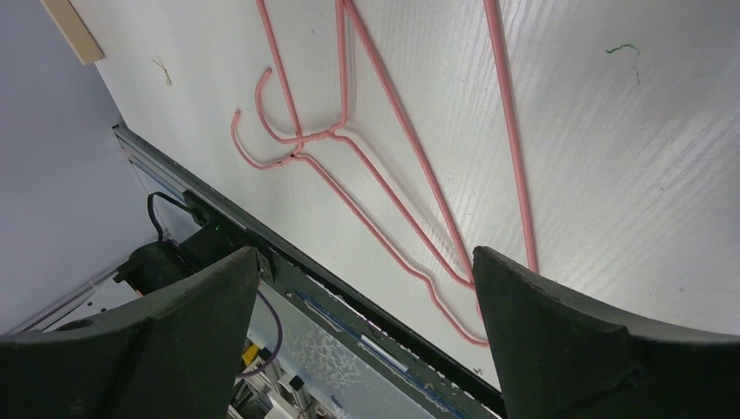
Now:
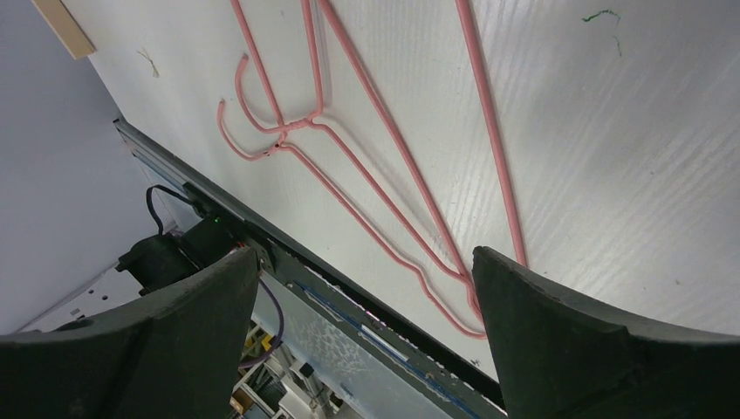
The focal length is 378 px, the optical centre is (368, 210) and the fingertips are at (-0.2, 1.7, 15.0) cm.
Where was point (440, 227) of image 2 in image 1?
[454, 237]
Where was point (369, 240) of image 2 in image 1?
[379, 249]
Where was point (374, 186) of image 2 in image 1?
[391, 196]
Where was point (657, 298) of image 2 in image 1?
[662, 304]
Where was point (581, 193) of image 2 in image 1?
[595, 205]
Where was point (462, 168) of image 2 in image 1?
[480, 181]
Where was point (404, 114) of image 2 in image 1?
[427, 129]
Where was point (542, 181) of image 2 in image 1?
[558, 194]
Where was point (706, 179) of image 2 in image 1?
[711, 194]
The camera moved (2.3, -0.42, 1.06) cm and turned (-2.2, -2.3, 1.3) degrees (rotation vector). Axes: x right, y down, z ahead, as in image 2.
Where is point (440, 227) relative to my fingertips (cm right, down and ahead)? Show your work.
In image 1: (454, 237)
Lens distortion: small
Without the rotation = (454, 237) rotated by (2.2, 2.3, -1.3) degrees = (470, 220)
Disparity in x = 470 - 440 = 30 px
Pixels from centre = 470 - 368 = 102 px
Depth = (focal length * move right - pixels from centre * move ahead) / disparity = (378 * 2.3 - 102 * 1.06) / 30 = (869.4 - 108.12) / 30 = 761.28 / 30 = 25.4 cm
Right of the camera = (x - centre x) * depth / focal length = (440 - 368) * 25.4 / 378 = 4.8 cm
Down from the camera = (y - centre y) * depth / focal length = (227 - 210) * 25.4 / 378 = 1.1 cm
Offset = (right, down, depth) - fingertips = (4.8, 1.1, 25.4) - (-0.2, 1.7, 15.0) = (5.0, -0.6, 10.4) cm
Would closing now pinch that exact spot? no
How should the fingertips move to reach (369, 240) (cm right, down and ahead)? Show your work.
In image 1: (379, 249)
Lens distortion: small
Without the rotation = (379, 249) rotated by (2.2, 2.3, -1.3) degrees = (395, 234)
Disparity in x = 395 - 369 = 26 px
Pixels from centre = 395 - 368 = 27 px
Depth = (focal length * move right - pixels from centre * move ahead) / disparity = (378 * 2.3 - 27 * 1.06) / 26 = (869.4 - 28.62) / 26 = 840.78 / 26 = 32.3 cm
Right of the camera = (x - centre x) * depth / focal length = (369 - 368) * 32.3 / 378 = 0.1 cm
Down from the camera = (y - centre y) * depth / focal length = (240 - 210) * 32.3 / 378 = 2.6 cm
Offset = (right, down, depth) - fingertips = (0.1, 2.6, 32.3) - (-0.2, 1.7, 15.0) = (0.3, 0.9, 17.3) cm
Would closing now pinch that exact spot? no
